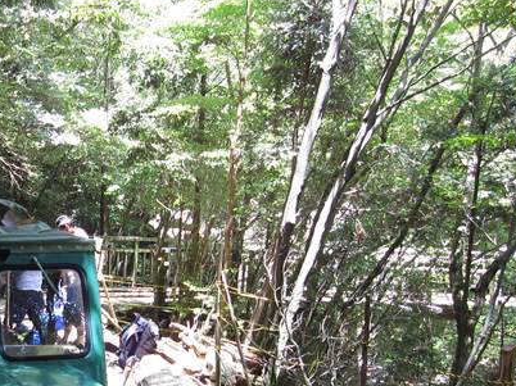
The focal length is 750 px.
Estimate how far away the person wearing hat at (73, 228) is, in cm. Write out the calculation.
Opposite edges: (56, 222), (88, 234)
Actual span ~ 41.9 cm
Span in pixels = sqrt((88 - 56)**2 + (234 - 222)**2) = 34 px
Distance from the camera = focal length * actual span / span in pixels = 750 * 41.9 / 34 = 924.3 cm
